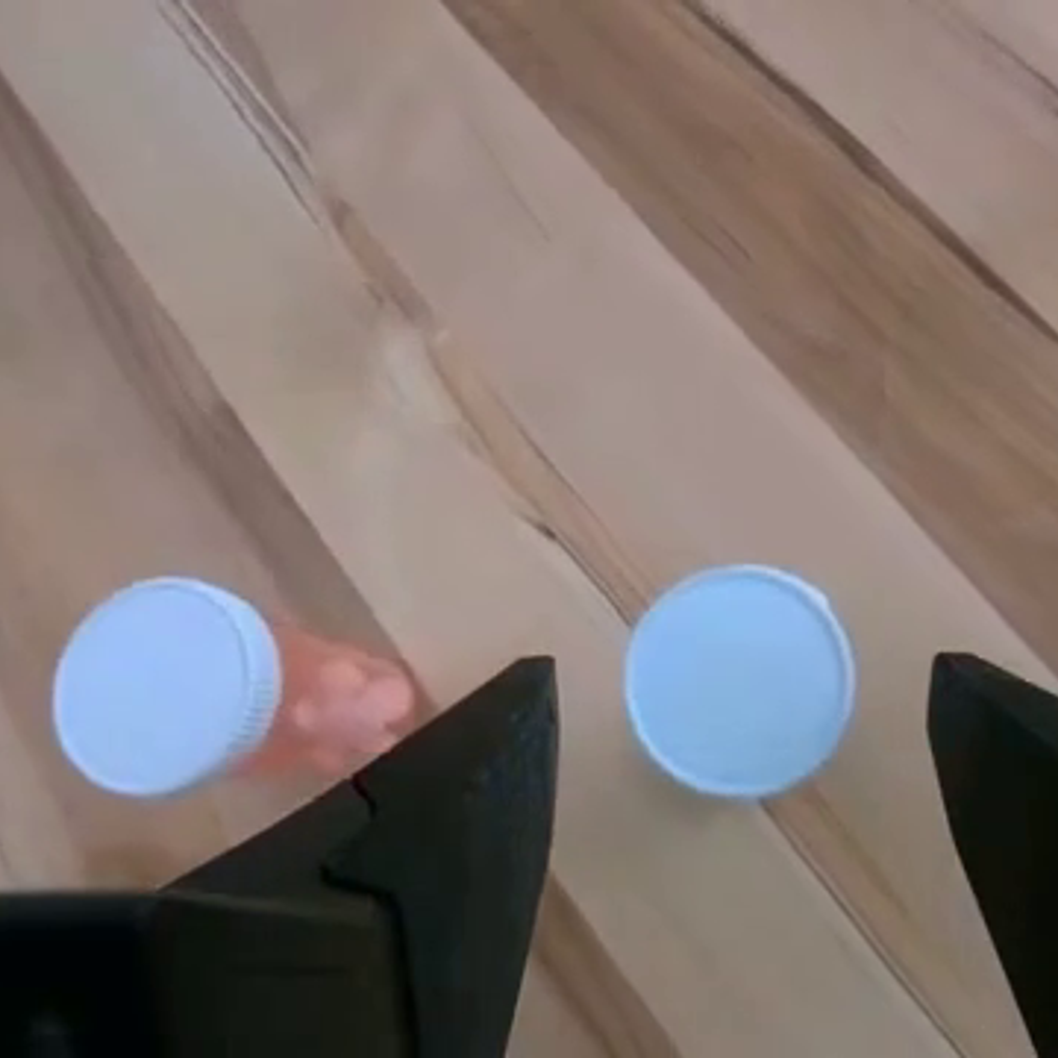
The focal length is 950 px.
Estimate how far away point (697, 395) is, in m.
0.184
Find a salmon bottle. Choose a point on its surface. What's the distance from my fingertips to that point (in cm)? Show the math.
Where the fingertips would meet: pixel (761, 695), depth ≈ 10.9 cm
Salmon bottle: pixel (201, 692), depth ≈ 11.2 cm
Forward = object depth − fingertip depth = 11.2 − 10.9 = 0.3 cm
Right of the fingertips ≈ -6.6 cm
Down from the fingertips ≈ 0.0 cm
Total distance = √(forward² + right² + down²) = √(0.3² + (-6.6)² + 0.0²) = 6.6 cm
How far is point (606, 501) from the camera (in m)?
0.182
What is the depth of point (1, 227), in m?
0.210
